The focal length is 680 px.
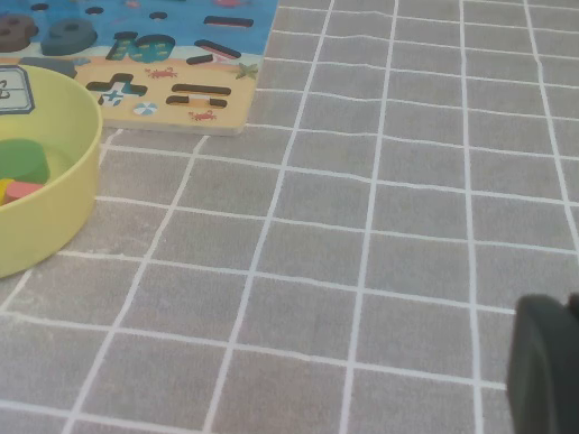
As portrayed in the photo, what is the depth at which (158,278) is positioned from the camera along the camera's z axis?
0.30 meters

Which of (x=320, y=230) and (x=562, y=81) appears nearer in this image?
(x=320, y=230)

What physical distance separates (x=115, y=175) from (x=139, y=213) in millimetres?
34

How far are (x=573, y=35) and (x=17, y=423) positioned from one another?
16.60 inches

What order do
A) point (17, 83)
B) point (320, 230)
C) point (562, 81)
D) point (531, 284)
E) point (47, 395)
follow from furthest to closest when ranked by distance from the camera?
point (562, 81) > point (17, 83) > point (320, 230) > point (531, 284) > point (47, 395)

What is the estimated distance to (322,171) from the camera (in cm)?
35.6

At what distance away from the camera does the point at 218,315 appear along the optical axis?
28.2cm

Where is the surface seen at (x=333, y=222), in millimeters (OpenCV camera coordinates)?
(21, 3, 326)

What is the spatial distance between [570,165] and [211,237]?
0.20 meters

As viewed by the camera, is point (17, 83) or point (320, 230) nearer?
point (320, 230)

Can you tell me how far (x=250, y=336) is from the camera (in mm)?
274

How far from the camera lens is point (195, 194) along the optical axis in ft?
1.12

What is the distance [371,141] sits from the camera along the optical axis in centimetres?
37.6

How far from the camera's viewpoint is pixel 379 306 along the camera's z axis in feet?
0.94

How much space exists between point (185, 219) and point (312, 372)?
0.11 meters

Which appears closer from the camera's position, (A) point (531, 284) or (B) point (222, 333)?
(B) point (222, 333)

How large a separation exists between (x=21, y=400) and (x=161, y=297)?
6.6 cm

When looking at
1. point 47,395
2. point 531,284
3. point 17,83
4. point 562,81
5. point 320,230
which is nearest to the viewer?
point 47,395

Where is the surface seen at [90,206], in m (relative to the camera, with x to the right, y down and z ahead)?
(-0.092, -0.005, 0.317)

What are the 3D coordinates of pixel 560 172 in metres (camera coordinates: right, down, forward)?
(0.143, -0.024, 0.357)

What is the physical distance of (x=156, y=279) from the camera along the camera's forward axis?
29.7 cm

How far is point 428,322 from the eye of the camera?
28.0 centimetres

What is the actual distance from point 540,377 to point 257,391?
0.554 feet
